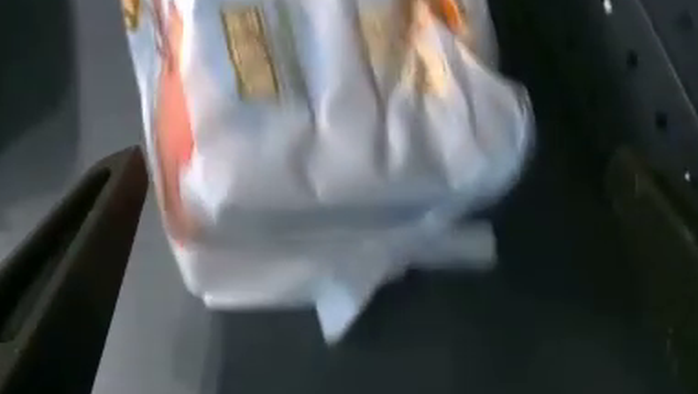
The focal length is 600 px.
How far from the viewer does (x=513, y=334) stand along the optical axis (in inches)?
8.13

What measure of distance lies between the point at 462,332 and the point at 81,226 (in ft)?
0.45

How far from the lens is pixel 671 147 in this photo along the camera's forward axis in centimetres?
21.4

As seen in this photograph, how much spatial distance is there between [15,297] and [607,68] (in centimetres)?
22.0

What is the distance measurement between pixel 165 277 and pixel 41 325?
111mm

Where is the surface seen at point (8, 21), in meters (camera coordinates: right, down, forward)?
(-0.119, -0.061, 0.205)

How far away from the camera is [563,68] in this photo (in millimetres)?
254

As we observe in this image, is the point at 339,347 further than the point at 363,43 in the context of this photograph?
Yes

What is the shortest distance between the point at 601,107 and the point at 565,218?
0.159 feet

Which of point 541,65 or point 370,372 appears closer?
point 370,372

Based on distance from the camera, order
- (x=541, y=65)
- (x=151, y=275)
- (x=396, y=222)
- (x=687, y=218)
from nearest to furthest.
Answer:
(x=687, y=218), (x=396, y=222), (x=151, y=275), (x=541, y=65)

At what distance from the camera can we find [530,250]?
0.717 feet

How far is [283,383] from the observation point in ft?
0.60

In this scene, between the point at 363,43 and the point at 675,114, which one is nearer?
the point at 363,43

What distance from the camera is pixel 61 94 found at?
198mm

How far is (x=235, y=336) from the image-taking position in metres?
0.19

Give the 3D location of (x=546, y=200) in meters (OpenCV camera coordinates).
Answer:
(0.073, 0.001, 0.228)

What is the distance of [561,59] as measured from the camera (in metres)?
0.25

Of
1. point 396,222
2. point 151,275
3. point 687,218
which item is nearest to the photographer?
point 687,218

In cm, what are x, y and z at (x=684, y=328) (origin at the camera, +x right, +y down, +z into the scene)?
(5.4, 2.1, 10.0)

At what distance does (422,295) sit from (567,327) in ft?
0.17

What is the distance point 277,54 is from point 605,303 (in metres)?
0.16

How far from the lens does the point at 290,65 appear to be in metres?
0.12
